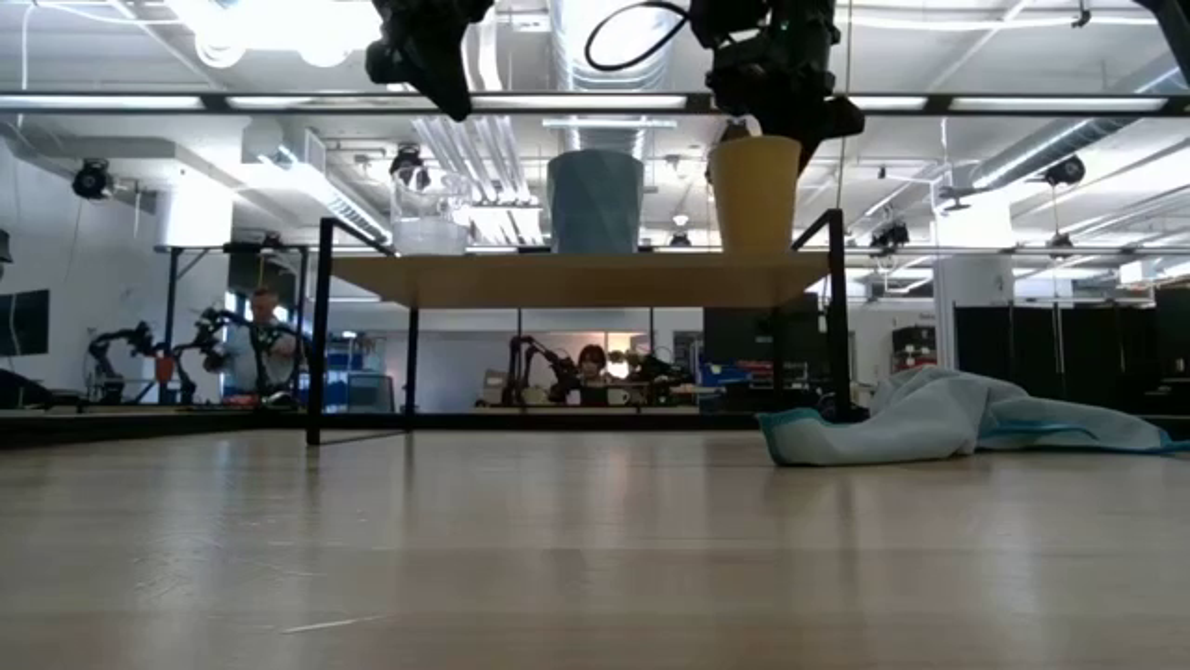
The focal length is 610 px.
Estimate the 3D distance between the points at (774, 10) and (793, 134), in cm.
12.4
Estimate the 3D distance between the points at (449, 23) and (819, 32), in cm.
32.3
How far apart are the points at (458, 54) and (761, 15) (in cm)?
28.9
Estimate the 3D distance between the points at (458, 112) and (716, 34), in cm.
26.7
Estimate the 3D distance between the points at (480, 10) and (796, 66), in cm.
30.6
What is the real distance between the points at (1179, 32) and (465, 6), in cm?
56.5
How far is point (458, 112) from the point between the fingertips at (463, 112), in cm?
0.7
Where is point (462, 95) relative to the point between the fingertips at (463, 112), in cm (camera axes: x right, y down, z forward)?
0.1, -1.0, -1.4
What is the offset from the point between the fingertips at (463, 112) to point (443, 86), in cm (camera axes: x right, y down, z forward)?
-1.3, -1.4, -2.5
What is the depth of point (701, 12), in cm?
58.8
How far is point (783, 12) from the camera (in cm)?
54.3
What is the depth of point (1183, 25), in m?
0.415
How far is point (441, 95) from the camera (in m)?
0.568
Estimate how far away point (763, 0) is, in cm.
57.0
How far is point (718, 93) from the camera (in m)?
0.594
